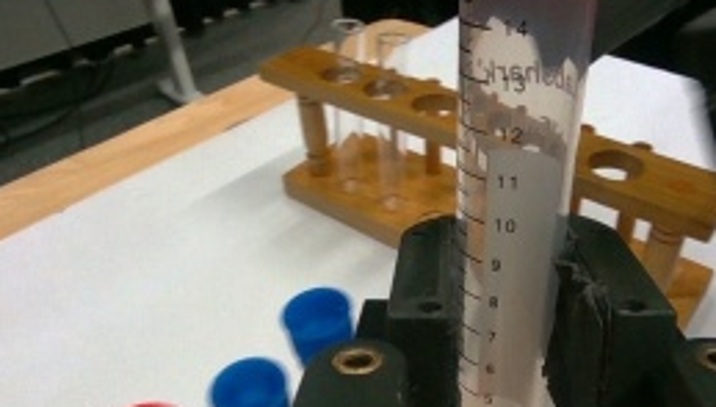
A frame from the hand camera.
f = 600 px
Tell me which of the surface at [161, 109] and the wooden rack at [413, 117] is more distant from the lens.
surface at [161, 109]
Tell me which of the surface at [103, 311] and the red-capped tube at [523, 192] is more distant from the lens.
surface at [103, 311]
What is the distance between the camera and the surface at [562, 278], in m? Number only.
0.077
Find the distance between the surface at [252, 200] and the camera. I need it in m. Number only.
0.384
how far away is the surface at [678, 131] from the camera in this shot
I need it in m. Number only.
0.400
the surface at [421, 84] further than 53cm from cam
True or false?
False
